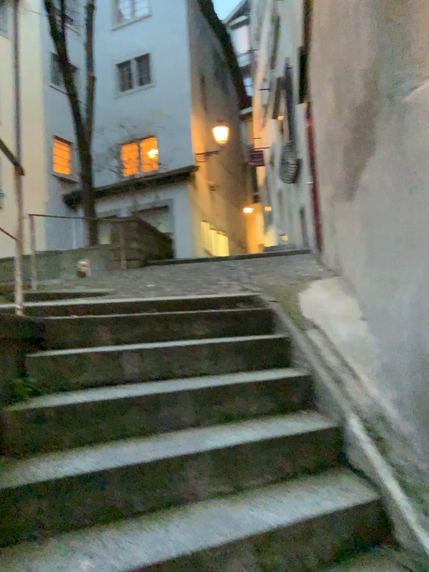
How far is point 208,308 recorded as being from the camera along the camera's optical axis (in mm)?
3104

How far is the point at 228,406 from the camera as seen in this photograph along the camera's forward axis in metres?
2.18

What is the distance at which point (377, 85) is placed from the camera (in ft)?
6.78

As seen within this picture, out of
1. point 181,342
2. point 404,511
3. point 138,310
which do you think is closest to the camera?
point 404,511

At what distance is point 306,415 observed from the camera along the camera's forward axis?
7.15ft

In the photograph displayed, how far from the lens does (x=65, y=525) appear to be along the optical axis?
1517mm

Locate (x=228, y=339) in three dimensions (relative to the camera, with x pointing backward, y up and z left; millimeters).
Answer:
(-2670, -336, -81)

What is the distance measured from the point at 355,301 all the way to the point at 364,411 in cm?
106

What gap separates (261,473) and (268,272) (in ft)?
9.64

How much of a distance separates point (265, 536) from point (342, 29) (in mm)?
2755

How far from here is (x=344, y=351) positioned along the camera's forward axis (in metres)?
2.50

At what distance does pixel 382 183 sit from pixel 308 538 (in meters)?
1.51

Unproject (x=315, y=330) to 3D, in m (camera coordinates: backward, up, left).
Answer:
(-2.79, -0.30, -0.60)

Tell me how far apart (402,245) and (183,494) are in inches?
50.6

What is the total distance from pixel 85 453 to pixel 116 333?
90cm

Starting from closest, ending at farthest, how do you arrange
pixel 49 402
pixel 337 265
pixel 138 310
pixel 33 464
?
pixel 33 464
pixel 49 402
pixel 138 310
pixel 337 265

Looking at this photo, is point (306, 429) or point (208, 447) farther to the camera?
point (306, 429)

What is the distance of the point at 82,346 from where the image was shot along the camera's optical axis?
2.41 meters

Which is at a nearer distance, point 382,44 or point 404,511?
point 404,511

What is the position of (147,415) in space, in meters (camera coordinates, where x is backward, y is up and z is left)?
(-2.01, -0.57, 0.28)

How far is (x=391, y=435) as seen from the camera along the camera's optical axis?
1.92m

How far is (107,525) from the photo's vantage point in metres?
1.57

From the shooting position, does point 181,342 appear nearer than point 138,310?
Yes
